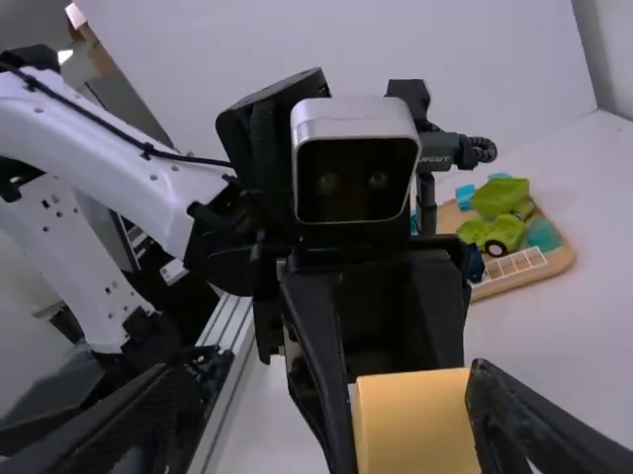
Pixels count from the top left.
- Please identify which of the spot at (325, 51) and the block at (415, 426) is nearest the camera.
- The block at (415, 426)
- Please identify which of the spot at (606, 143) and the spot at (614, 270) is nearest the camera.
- The spot at (614, 270)
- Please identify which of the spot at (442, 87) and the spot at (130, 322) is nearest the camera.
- The spot at (130, 322)
